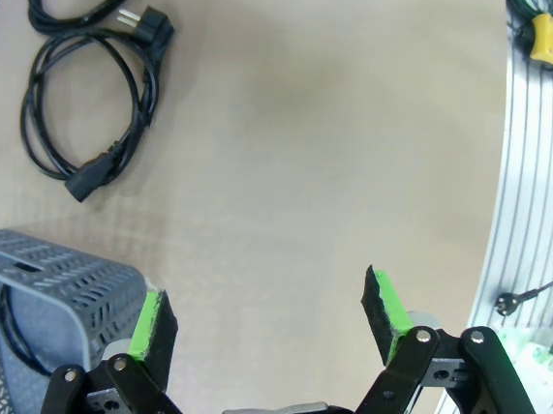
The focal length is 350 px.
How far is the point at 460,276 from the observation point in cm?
29.8

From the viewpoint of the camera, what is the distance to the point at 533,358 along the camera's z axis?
0.41 m

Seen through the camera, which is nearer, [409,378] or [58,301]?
[409,378]

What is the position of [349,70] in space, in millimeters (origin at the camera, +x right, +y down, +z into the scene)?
(63, -119, 285)

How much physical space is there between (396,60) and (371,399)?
288 millimetres

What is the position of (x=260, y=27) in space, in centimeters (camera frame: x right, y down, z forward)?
(-1.5, -15.9, 28.3)

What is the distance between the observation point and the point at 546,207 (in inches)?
16.88

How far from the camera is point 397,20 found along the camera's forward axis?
0.28m

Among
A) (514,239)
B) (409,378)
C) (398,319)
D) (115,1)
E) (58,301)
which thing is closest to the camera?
(409,378)

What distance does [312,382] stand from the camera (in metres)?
0.31

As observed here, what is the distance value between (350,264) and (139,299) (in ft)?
0.62

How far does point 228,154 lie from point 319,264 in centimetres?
12.2

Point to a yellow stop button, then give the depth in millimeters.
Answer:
(547, 38), 358 millimeters

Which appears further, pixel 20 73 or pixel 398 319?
pixel 20 73

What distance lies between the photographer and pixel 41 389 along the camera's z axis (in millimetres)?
318

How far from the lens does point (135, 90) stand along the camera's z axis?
0.27m

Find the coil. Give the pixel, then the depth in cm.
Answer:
[37, 110], 28.4 cm

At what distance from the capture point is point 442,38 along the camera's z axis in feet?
0.92
